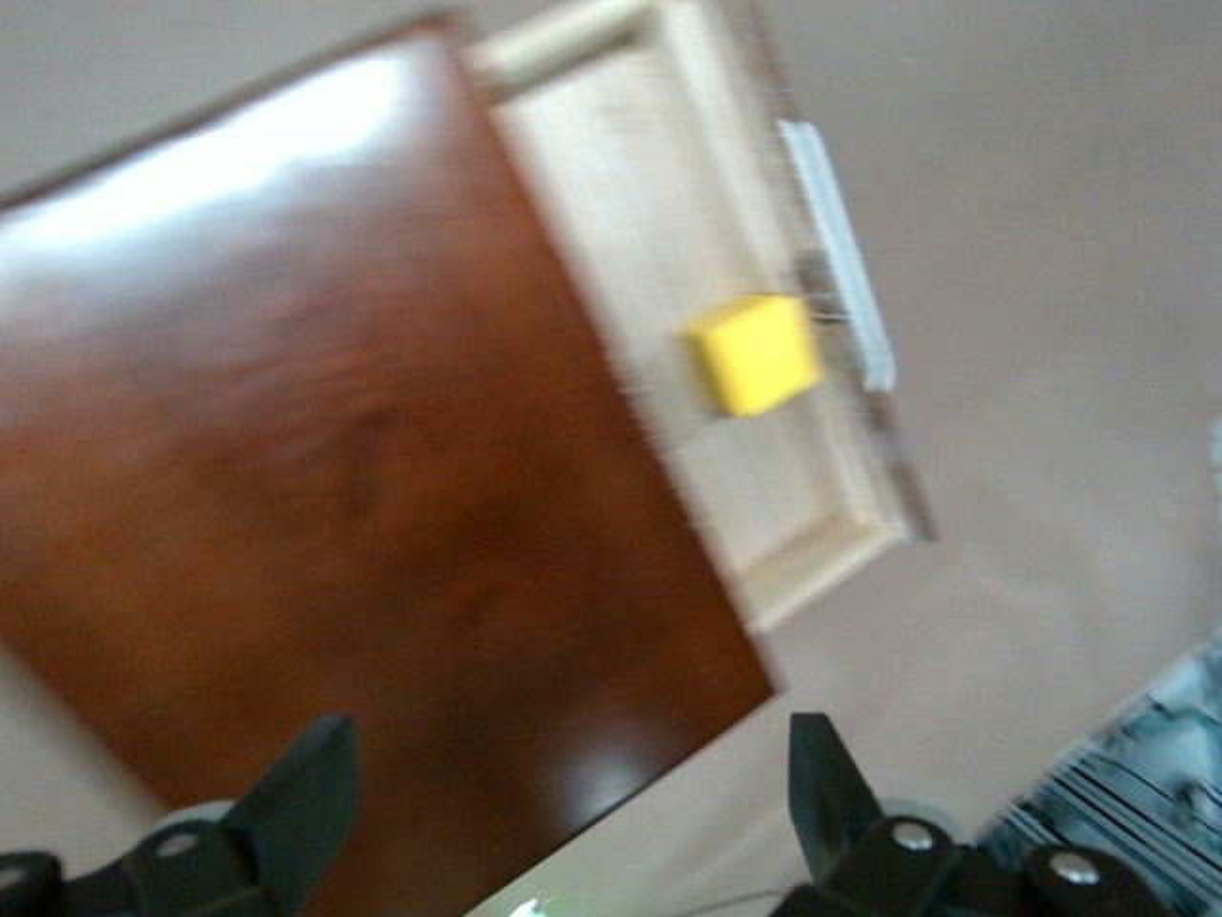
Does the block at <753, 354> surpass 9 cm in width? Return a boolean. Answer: false
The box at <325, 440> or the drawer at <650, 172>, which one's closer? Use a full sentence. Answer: Between the drawer at <650, 172> and the box at <325, 440>, the one closer to the camera is the box.
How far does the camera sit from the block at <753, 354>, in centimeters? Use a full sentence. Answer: Seen from the camera, the block at <753, 354> lies at a depth of 40.8 cm.
